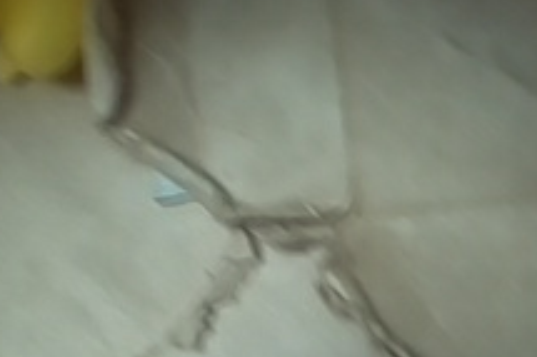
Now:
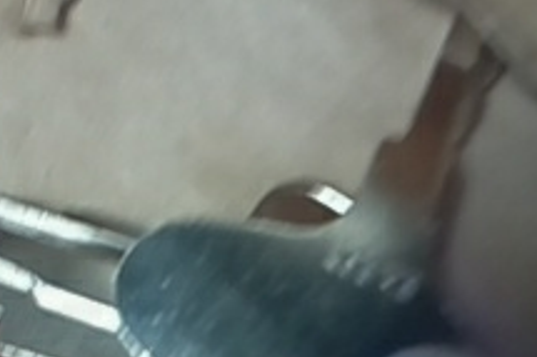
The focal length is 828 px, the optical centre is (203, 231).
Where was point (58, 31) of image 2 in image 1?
[195, 348]
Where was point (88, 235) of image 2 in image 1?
out of view
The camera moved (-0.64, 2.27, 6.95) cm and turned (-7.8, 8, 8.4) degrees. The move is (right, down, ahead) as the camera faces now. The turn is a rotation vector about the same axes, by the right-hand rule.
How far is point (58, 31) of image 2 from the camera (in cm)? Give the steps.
Match in image 1: (195, 348)
Lens distortion: small
Corrected for the turn = (195, 348) rotated by (7.8, -8, -8.4) degrees = (88, 244)
Parallax in y = 244 - 31 = 213 px
Pixels from centre = 244 - 231 = 13 px
Depth = (focal length · move down - pixels from centre · move ahead) / parallax = (828 · 2.27 - 13 · 6.95) / 213 = (1879.56 - 90.35) / 213 = 1789.21 / 213 = 8.4 cm
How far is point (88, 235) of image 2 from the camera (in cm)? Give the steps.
Match in image 1: out of view, so can't triangulate
Depth ≈ 8.1 cm
